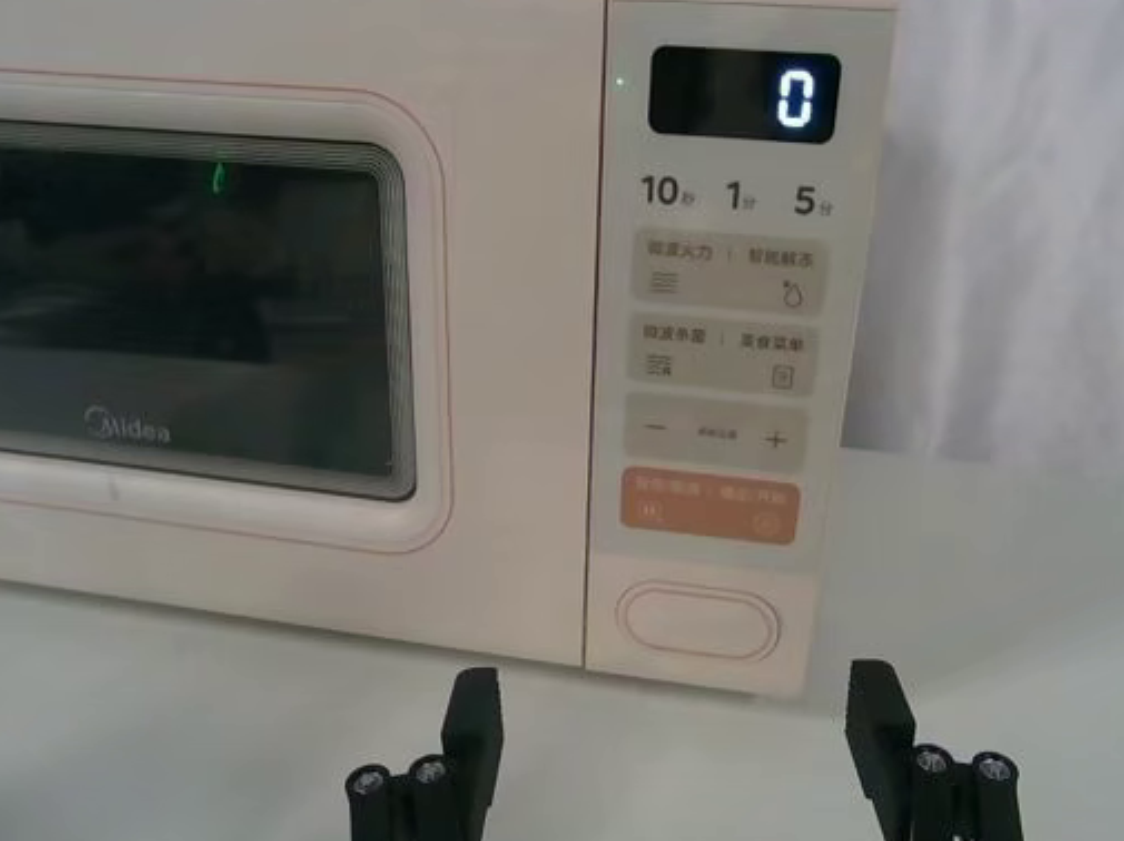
### What would a ruler say the button is, lengthwise? In cm, please.
~5.7 centimetres.

